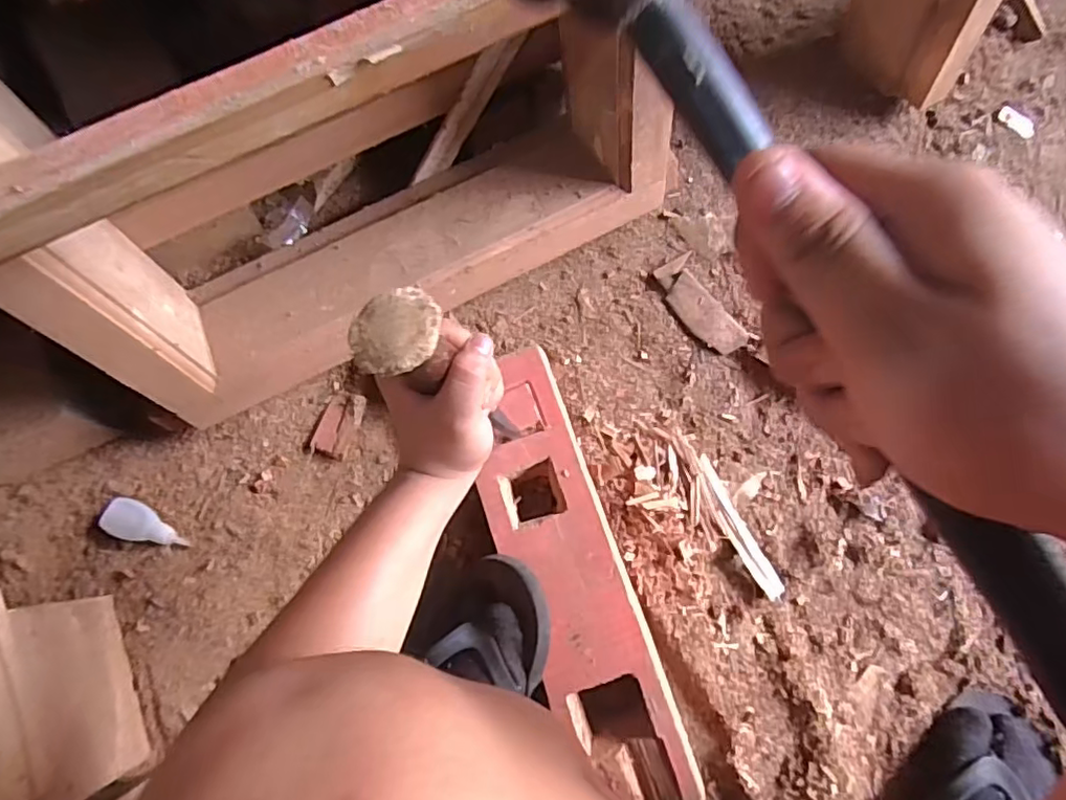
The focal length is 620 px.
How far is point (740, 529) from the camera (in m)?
0.589
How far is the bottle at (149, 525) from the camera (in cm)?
59.0
